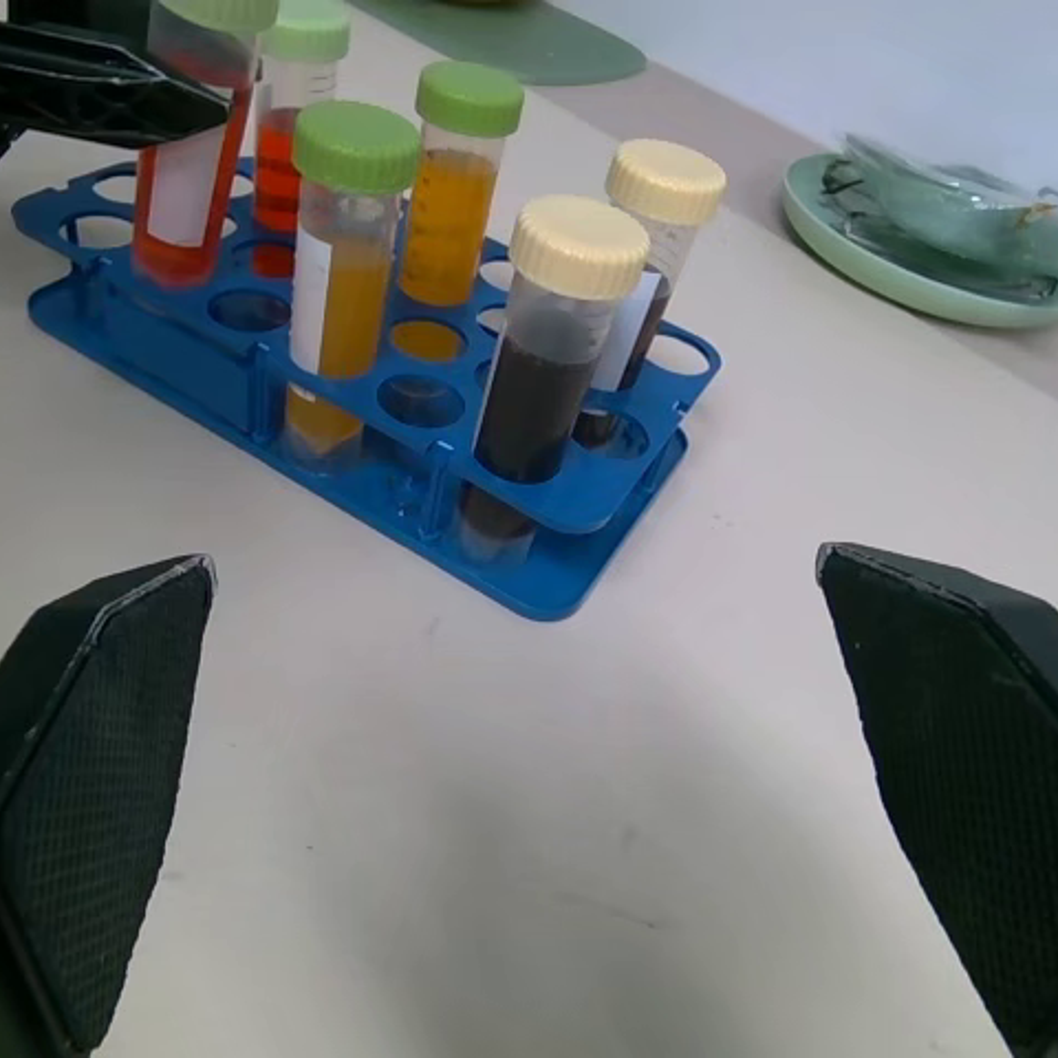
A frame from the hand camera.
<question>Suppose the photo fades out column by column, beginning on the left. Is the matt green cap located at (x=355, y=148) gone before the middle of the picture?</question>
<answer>yes</answer>
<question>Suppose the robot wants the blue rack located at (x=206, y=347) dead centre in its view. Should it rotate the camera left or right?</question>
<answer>left</answer>
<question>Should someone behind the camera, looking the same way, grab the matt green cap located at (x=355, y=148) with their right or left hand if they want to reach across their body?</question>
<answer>right</answer>
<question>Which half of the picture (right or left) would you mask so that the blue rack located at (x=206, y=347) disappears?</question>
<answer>left</answer>
